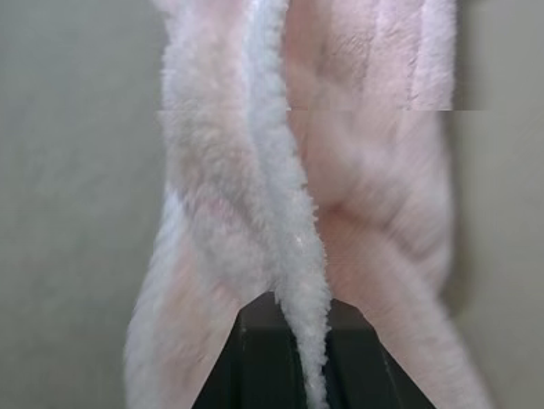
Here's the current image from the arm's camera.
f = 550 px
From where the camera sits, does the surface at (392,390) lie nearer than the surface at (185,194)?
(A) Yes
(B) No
(A)
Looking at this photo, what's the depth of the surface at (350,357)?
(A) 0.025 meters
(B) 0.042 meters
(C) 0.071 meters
(C)
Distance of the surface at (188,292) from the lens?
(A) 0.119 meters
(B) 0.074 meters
(A)
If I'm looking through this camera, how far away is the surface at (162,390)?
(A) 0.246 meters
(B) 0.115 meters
(B)
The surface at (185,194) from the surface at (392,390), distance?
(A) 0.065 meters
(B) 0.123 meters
(A)
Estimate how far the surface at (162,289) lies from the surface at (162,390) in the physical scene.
0.022 meters.
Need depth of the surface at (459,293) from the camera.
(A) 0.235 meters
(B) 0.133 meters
(B)
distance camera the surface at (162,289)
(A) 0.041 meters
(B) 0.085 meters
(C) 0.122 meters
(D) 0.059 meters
(C)
